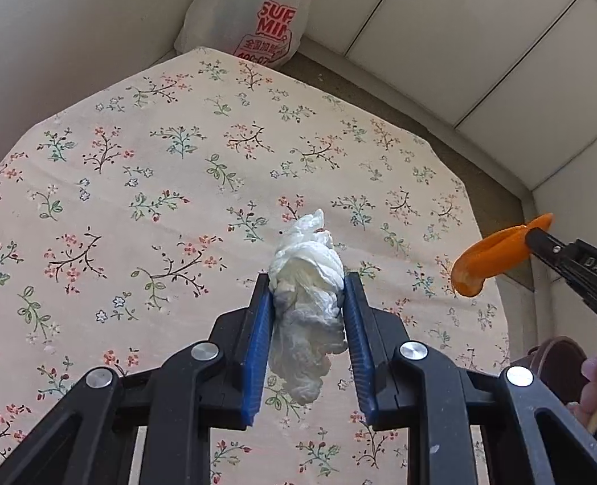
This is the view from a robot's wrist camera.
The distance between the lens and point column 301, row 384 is 10.6 cm.
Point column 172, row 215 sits 29.3 cm from the camera.
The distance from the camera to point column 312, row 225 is 13.5 cm.
